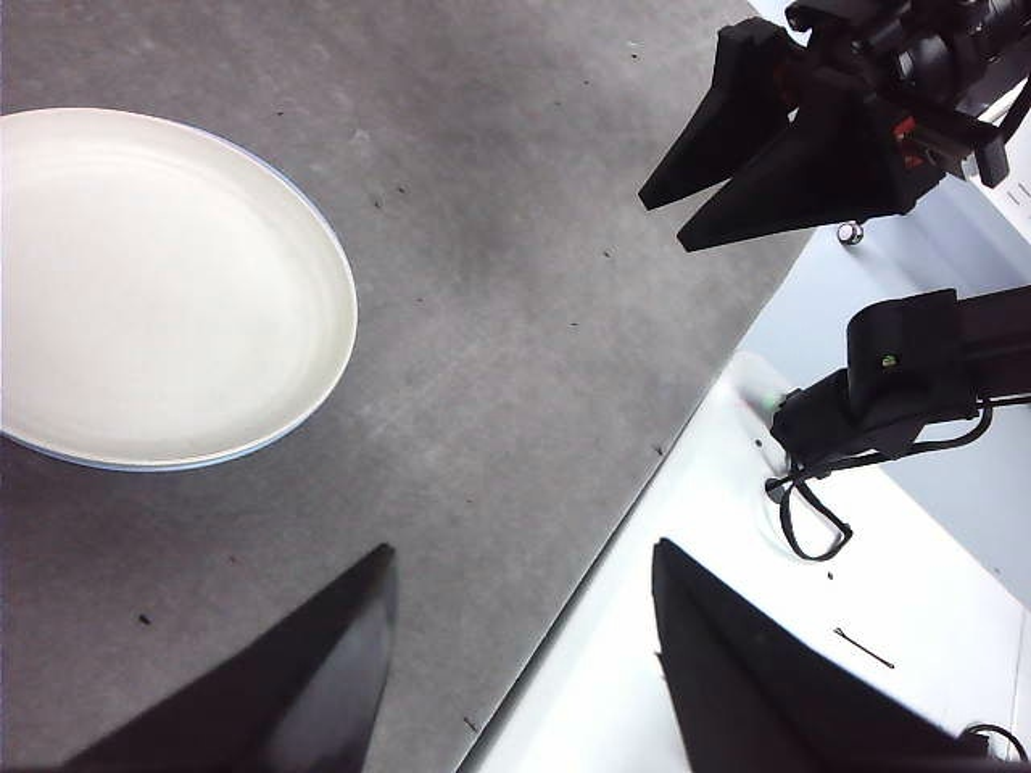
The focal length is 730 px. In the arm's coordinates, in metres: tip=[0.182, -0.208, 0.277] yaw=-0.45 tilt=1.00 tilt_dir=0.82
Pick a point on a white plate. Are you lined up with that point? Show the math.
White plate: at (181, 305)
Where the gripper would land if it went straight down: (286, 748)
Error right in the image ≈ -0.089 m
Error up in the image ≈ 0.189 m
Image right, in the arm's axes = (cos(yaw), sin(yaw)) = (cos(-0.45), sin(-0.45)) = (0.900, -0.435)
Image up, in the arm's axes = (-sin(yaw), cos(yaw)) = (0.435, 0.900)
Move = error right · image right + error up · image up = -0.089 · (0.900, -0.435) + 0.189 · (0.435, 0.900) = (0.002, 0.209) m
Target = tip + move = (0.182, -0.208) + (0.002, 0.209) = (0.184, 0.001) m
Length of the move = √(0.002² + 0.209²) = 0.209 m
Lined up (within 0.02 m)? 0.209 ≥ 0.02, so no
